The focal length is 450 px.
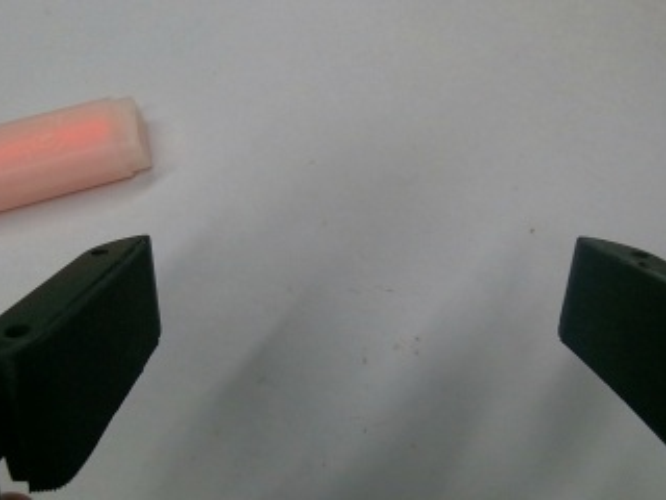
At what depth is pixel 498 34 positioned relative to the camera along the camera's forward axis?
0.551ft

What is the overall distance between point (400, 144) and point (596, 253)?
3.13 inches

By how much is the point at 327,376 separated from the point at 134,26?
0.501 feet

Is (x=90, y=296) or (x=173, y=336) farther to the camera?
(x=173, y=336)

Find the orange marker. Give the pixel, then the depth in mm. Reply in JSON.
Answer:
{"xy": [11, 161], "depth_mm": 134}

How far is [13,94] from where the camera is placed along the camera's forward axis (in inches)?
6.39

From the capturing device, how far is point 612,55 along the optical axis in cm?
16.3

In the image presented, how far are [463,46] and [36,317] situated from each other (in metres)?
0.160

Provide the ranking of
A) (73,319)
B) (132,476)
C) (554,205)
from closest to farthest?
1. (73,319)
2. (132,476)
3. (554,205)

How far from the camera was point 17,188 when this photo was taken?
0.135 m

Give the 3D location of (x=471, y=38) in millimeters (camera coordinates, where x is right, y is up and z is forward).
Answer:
(51, 78, 167)

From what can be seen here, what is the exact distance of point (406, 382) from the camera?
0.121m

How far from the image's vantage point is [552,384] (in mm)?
119

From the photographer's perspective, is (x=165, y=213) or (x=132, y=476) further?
(x=165, y=213)

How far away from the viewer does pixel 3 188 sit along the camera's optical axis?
0.134 m

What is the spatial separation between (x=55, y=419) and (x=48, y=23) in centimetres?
17.6

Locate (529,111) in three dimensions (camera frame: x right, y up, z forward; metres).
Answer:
(0.067, 0.047, 0.154)

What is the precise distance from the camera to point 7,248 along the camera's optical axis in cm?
13.8
